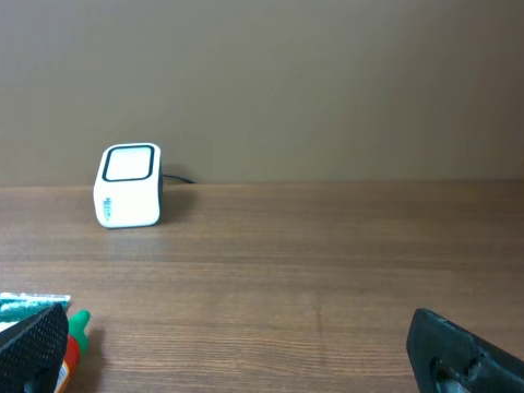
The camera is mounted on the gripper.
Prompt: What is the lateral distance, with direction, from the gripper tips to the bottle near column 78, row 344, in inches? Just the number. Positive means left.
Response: 5.3

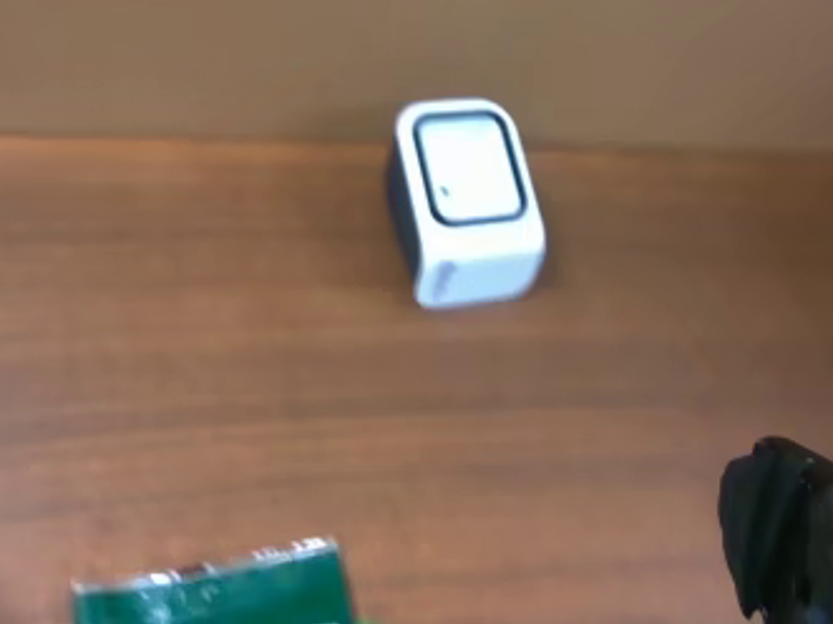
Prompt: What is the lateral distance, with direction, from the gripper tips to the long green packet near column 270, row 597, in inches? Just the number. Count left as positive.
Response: 1.7

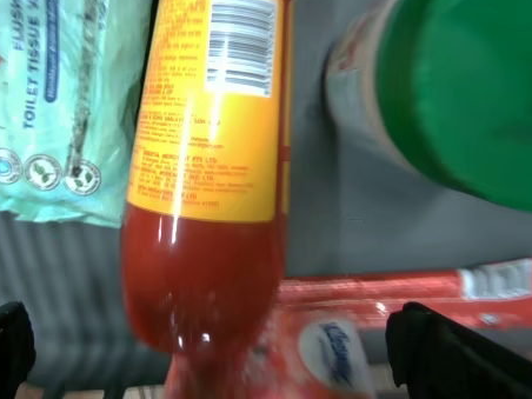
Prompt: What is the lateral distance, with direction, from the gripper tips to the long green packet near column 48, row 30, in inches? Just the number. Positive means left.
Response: 2.3

